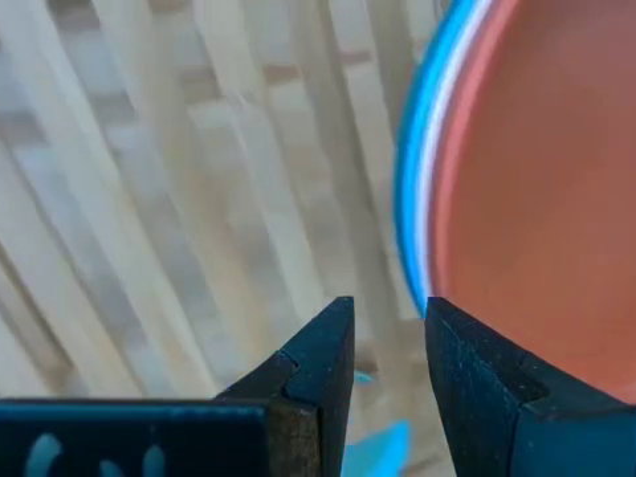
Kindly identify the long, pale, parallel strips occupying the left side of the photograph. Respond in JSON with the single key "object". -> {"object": "slats"}
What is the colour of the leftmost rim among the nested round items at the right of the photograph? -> The leftmost rim is bright blue.
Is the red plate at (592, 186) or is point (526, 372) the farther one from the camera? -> red plate at (592, 186)
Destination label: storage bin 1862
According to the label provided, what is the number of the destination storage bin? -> Bin 1862
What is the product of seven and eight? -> The product of seven and eight is fifty-six.
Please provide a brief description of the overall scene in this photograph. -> The photograph shows a close, somewhat blurred view of pale slats, with round, plate-like items in several colours nested together at the right. The dark jaws of a gripper extend into view along the bottom edge. A bright turquoise item is partly visible behind the jaws.
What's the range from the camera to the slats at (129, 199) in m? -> 0.278
